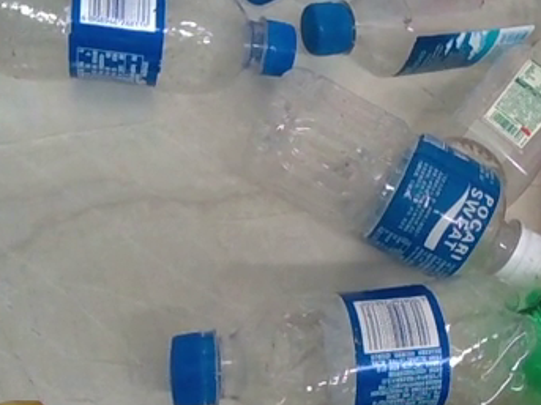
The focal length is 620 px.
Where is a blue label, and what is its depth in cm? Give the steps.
Position in the image: (120, 5)
Edges: (71, 20), (165, 29)
Span in pixels = sqrt((165 - 71)**2 + (29 - 20)**2) = 94 px
Real span ~ 4.1 cm
Depth = focal length * real span / span in pixels = 620 * 4.1 / 94 = 27.0 cm
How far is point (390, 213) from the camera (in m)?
0.29
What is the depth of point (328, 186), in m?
0.29
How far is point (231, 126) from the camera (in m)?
0.34
